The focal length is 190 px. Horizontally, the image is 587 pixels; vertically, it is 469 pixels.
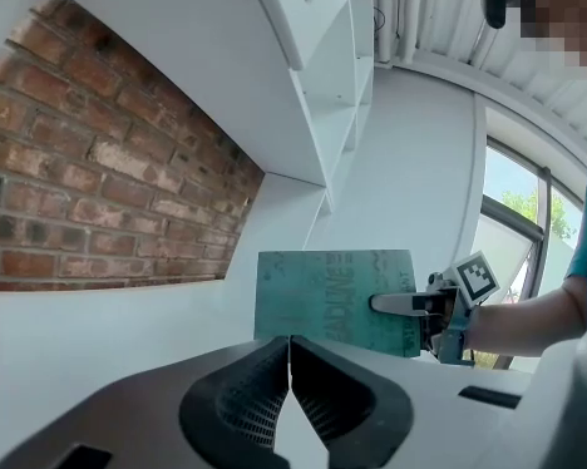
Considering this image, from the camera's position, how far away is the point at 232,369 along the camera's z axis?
6.5 cm

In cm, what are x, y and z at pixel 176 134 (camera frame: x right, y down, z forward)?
(-27.6, -24.2, 38.2)

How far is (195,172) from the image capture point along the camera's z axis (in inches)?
18.71

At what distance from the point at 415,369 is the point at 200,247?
0.645 meters

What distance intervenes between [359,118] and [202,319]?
1.116 metres

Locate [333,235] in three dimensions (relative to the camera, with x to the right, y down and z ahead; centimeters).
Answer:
(24.3, 0.3, 115.0)

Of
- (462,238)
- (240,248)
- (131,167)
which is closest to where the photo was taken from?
(131,167)

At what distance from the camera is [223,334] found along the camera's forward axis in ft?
1.654

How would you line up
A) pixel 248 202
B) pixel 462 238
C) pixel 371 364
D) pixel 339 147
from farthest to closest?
pixel 462 238
pixel 248 202
pixel 339 147
pixel 371 364

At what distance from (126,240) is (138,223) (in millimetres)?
48

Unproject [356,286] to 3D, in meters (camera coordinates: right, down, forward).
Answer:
(0.095, 0.077, 0.269)

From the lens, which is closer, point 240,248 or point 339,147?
point 339,147

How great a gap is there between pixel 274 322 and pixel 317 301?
0.071 meters

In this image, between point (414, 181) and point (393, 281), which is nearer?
point (393, 281)

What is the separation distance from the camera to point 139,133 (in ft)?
0.991

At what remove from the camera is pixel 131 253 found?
1.212ft

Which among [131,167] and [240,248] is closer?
[131,167]

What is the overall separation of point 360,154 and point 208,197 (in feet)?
3.409

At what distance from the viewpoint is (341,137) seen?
1.884 feet

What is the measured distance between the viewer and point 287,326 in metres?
0.252

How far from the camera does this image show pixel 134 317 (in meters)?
0.336

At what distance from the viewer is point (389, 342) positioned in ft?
0.773

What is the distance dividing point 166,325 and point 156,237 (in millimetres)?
230
